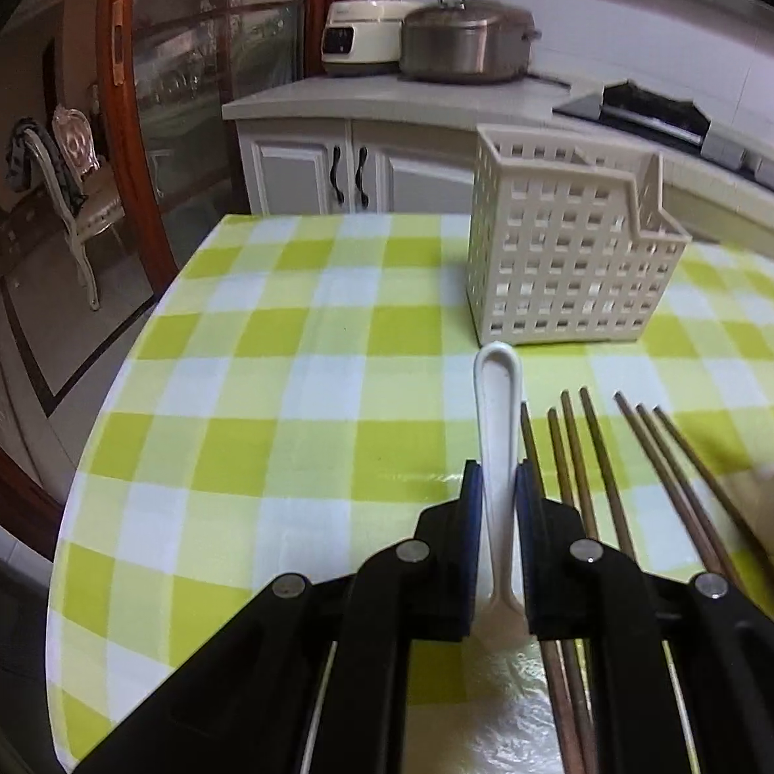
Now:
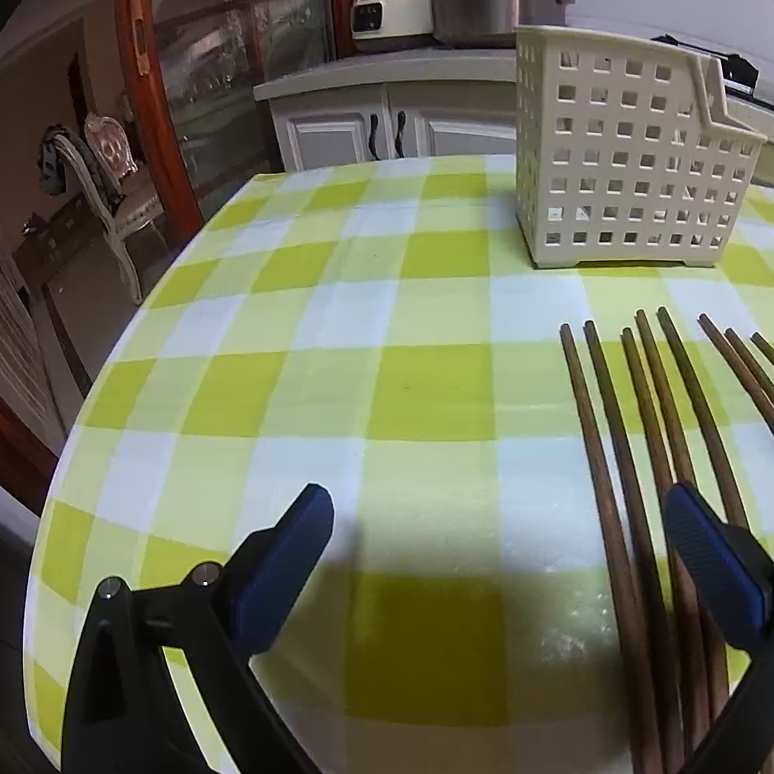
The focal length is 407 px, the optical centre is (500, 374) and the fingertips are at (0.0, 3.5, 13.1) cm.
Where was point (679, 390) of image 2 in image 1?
[591, 461]
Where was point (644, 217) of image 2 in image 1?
[574, 309]
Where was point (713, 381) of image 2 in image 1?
[620, 451]
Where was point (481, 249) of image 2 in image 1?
[435, 326]
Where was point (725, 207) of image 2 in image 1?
[648, 296]
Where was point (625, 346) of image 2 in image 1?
[549, 422]
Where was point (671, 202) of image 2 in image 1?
[598, 297]
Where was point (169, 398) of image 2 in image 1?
[173, 455]
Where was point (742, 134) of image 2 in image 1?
[668, 240]
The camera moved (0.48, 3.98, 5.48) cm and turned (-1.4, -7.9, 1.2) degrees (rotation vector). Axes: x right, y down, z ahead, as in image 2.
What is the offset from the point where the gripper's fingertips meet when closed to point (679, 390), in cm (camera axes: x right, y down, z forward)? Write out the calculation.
In image 1: (591, 461)
Lens distortion: small
Without the rotation = (591, 461) rotated by (1.4, 7.9, -1.2) degrees = (653, 451)
Parallax in y = 451 - 390 = 61 px
Pixels from centre = 451 - 374 = 77 px
Depth = (focal length * move down - pixels from centre * move ahead) / parallax = (407 * 3.98 - 77 * 5.48) / 61 = (1619.86 - 421.96) / 61 = 1197.9 / 61 = 19.6 cm
Right of the camera ≈ 9.3 cm
Down from the camera ≈ 0.8 cm
From the fingertips = (right, down, depth) - fingertips = (9.3, 0.8, 19.6) - (0.0, 3.5, 13.1) = (9.3, -2.7, 6.5) cm
Between the fingers? no
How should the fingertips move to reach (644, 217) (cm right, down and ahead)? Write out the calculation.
In image 1: (574, 309)
Lens distortion: too large to triangulate
Depth ≈ 22.5 cm
Right of the camera ≈ 8.8 cm
Down from the camera ≈ -9.6 cm
From the fingertips = (right, down, depth) - fingertips = (8.8, -9.6, 22.5) - (0.0, 3.5, 13.1) = (8.8, -13.1, 9.4) cm
Between the fingers? no
